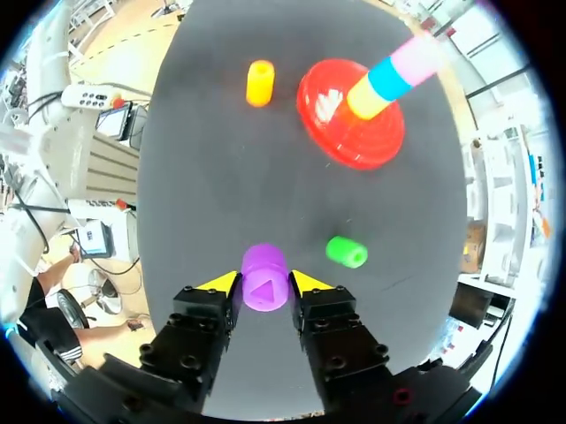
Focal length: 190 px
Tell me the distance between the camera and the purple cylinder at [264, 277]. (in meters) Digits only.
0.094
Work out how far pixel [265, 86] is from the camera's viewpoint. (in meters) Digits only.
0.177
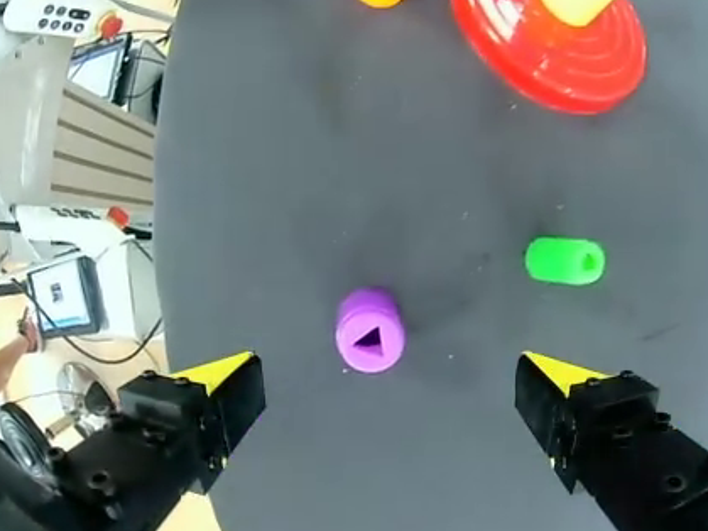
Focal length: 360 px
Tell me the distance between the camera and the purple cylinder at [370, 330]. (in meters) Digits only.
0.169
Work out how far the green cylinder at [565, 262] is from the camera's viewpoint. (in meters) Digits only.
0.168
